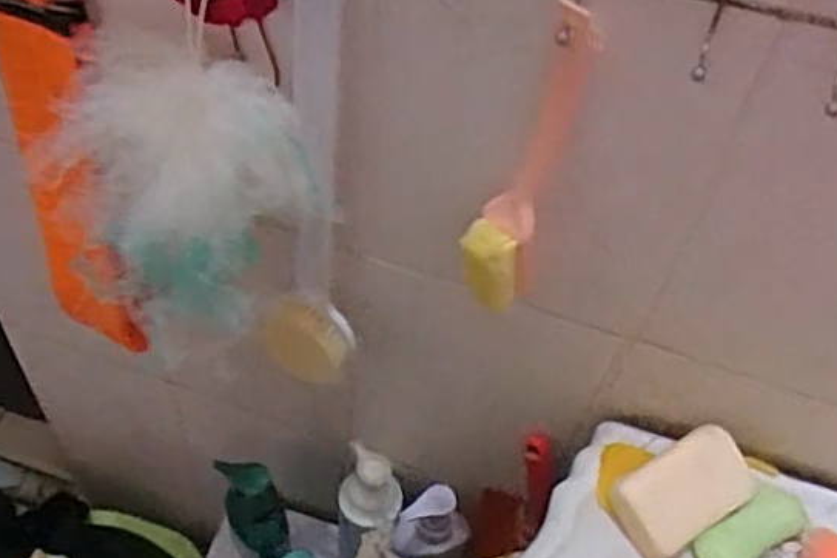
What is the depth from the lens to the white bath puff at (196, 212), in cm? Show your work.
Edges: (179, 44), (179, 352)
True size across the line of sight ~ 18.9 cm
Size in pixels = 352 - 44 = 308 px
Focal length ~ 930 px
Distance from the camera = focal length * true size / size in pixels = 930 * 18.9 / 308 = 57.1 cm
